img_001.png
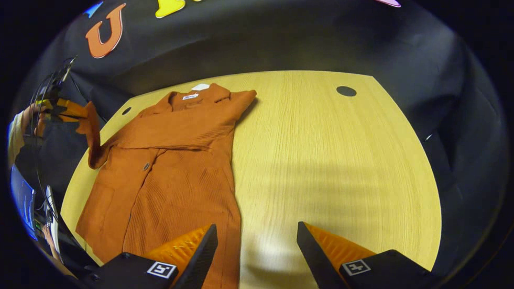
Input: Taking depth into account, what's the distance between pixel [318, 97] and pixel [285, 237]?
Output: Around 13.2 inches
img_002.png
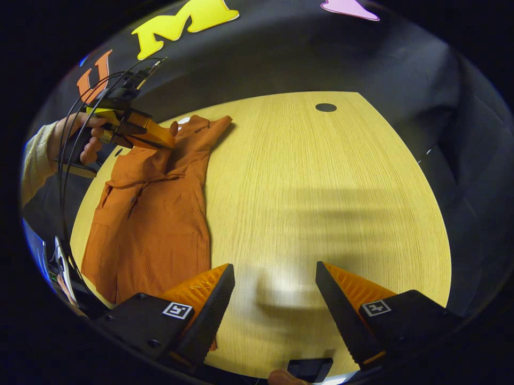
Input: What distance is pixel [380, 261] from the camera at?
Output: Around 5.8 inches
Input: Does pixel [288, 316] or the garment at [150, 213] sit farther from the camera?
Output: The garment at [150, 213]
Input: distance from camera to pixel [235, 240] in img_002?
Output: Around 8.4 inches
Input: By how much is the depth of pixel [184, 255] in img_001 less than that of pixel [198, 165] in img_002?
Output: 9.0 inches
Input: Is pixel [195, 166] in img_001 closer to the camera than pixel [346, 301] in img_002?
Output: No
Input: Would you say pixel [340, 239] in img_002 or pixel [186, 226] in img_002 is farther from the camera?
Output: Pixel [186, 226] in img_002
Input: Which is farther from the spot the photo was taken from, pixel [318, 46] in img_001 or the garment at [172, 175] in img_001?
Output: Pixel [318, 46] in img_001
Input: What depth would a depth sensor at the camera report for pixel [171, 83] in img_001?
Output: Around 22.8 inches
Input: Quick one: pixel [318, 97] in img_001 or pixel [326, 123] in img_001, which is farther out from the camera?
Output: Pixel [318, 97] in img_001
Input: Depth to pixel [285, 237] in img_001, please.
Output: Around 7.1 inches
